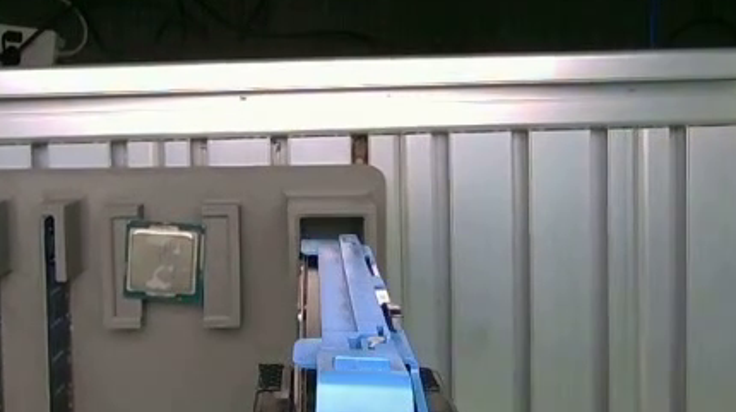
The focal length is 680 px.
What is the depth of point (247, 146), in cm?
33.6
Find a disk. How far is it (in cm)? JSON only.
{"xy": [351, 364], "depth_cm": 13.3}
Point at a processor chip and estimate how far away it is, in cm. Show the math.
Position in the image: (165, 262)
Edge pixels: (123, 259), (200, 261)
Size in the image = sqrt((200 - 123)^2 + (261 - 259)^2) = 77 px
True size: about 3.6 cm
Distance = focal length * true size / size in the image = 680 * 3.6 / 77 = 31.8 cm
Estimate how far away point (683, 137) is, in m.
0.339
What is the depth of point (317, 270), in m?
0.221
